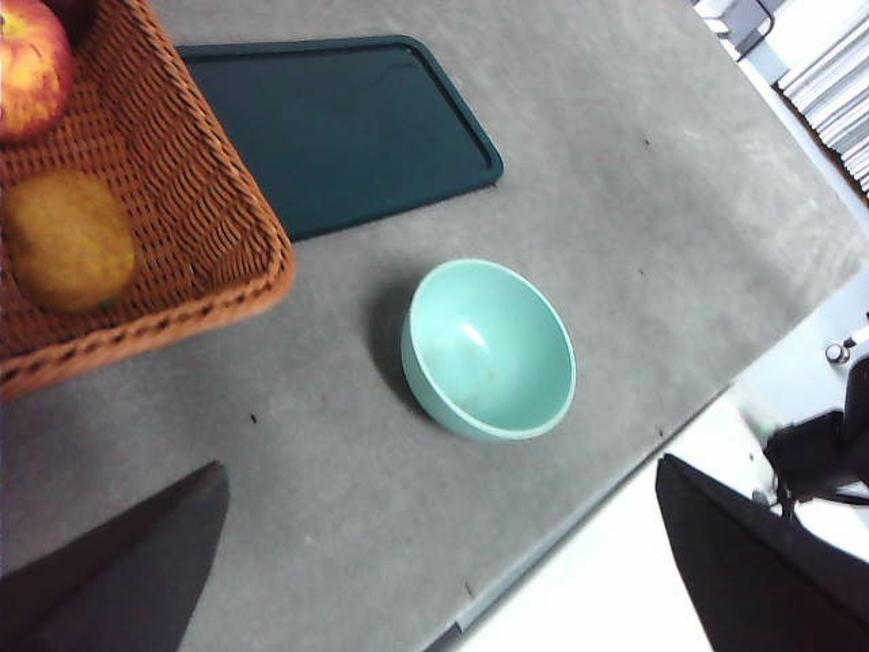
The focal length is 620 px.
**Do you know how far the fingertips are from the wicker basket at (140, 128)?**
336 millimeters.

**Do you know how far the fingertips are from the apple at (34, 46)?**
313 millimeters.

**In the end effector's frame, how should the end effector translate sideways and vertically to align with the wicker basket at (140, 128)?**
Left 180 millimeters / up 53 millimeters.

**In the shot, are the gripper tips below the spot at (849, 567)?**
No.

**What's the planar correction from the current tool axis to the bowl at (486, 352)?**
Right 28 millimeters / down 97 millimeters.

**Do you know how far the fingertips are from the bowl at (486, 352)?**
310 millimeters.

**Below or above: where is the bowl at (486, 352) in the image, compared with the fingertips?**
Above.

